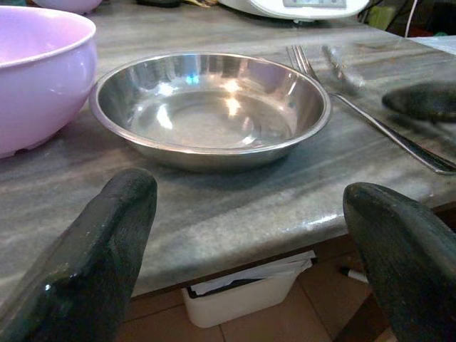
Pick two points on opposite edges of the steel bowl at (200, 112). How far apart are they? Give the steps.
Actual span ≈ 14.2 cm
Endpoints: (92, 112), (330, 112)
Apparent span = 330 - 92 = 238 px
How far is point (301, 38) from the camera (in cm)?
42.5
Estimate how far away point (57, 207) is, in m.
0.145
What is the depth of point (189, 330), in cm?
78.9
